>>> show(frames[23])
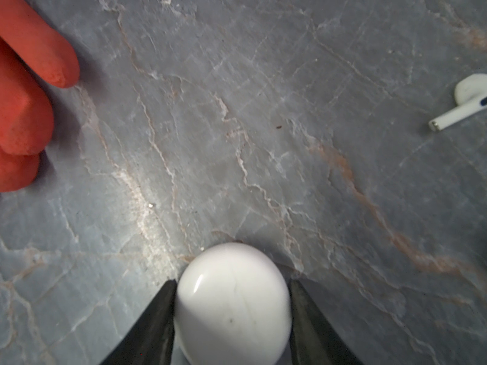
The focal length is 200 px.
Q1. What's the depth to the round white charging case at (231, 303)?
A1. 0.081 m

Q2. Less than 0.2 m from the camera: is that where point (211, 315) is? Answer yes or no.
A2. yes

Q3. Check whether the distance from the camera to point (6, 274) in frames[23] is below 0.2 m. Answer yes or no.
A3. yes

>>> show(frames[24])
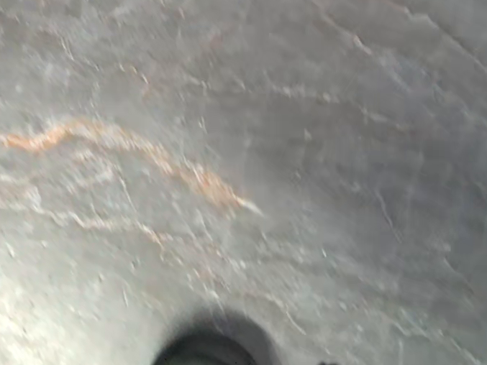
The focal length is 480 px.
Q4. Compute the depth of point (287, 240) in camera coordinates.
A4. 0.216 m

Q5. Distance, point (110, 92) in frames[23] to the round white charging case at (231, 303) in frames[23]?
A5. 0.119 m

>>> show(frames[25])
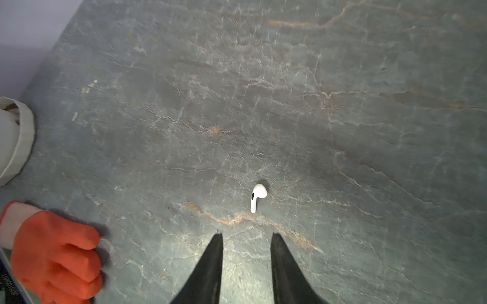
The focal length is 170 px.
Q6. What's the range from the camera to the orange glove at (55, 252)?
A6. 0.235 m

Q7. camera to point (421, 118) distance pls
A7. 0.184 m

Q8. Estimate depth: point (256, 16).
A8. 0.255 m

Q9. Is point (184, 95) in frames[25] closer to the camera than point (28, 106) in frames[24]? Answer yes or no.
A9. no

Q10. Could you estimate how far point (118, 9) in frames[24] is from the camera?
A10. 0.213 m

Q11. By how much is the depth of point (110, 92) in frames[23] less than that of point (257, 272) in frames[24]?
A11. 0.107 m

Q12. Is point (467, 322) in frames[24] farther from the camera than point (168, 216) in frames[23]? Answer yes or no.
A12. yes

